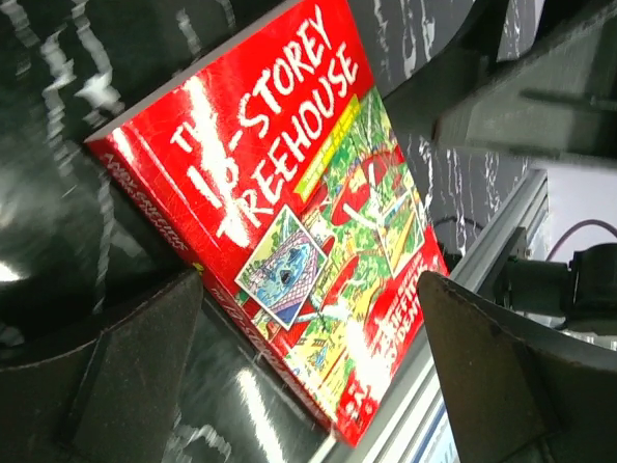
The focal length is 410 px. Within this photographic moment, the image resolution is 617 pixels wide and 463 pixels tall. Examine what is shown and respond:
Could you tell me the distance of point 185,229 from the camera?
0.130m

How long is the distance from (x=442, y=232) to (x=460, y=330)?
0.793ft

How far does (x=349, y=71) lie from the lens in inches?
7.33

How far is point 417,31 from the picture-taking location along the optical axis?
0.947 feet

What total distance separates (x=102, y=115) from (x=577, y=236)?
0.789m

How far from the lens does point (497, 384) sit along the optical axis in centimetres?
8.9

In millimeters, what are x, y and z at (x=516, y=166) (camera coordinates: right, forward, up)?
(278, 529, 86)

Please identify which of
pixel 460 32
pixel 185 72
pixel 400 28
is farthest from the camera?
pixel 400 28

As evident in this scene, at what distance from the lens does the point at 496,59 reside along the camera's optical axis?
0.786 ft

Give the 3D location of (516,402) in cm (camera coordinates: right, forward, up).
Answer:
(4.2, 8.0, -3.4)

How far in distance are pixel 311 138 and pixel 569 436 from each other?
13.5 centimetres

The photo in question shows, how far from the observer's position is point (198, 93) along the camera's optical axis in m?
0.130

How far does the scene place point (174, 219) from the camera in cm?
12.7

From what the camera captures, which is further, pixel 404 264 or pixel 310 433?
pixel 404 264

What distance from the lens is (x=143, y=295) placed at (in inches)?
4.56

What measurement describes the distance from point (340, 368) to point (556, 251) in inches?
27.17

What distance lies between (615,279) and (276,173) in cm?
38.0

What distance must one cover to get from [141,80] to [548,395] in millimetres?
142

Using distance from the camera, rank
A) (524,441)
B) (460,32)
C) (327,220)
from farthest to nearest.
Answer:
(460,32) > (327,220) > (524,441)

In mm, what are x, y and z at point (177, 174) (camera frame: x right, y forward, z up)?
(-41, 127, 18)

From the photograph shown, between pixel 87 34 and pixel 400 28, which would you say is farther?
pixel 400 28

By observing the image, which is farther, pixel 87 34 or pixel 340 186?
pixel 340 186

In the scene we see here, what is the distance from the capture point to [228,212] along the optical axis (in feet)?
0.466
